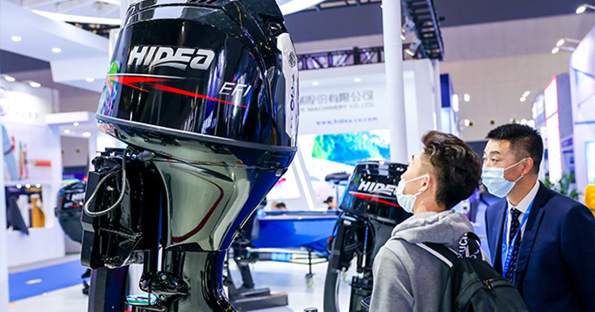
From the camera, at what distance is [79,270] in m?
8.58

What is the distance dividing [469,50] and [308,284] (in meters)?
19.0

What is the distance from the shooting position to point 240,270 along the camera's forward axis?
5.67m

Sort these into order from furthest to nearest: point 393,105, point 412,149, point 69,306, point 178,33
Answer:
point 412,149, point 69,306, point 393,105, point 178,33

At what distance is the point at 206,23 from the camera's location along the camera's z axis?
4.37 ft

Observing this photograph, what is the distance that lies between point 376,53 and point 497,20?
350 centimetres

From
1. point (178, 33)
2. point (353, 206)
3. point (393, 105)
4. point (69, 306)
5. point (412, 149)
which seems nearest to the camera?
point (178, 33)

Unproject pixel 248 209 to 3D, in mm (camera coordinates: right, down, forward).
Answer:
(-127, 138, 1458)

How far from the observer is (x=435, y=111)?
1152 centimetres

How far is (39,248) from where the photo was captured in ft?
34.0

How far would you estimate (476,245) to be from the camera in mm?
1327

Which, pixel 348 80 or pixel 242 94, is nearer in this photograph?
pixel 242 94

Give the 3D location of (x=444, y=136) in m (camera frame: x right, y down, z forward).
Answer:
(0.37, -0.05, 1.41)

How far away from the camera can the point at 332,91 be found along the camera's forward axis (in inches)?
462

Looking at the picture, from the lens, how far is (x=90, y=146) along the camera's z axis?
525 inches

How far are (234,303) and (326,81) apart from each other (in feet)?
22.8

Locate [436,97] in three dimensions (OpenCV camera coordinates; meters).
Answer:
(2.95, -1.24, 11.99)

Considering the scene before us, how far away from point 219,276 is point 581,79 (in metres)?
12.8

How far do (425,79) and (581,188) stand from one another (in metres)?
5.92

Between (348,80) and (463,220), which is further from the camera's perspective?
(348,80)

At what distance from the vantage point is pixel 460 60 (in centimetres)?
2327

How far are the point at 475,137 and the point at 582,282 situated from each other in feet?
78.0

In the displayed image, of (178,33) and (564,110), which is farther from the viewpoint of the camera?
(564,110)
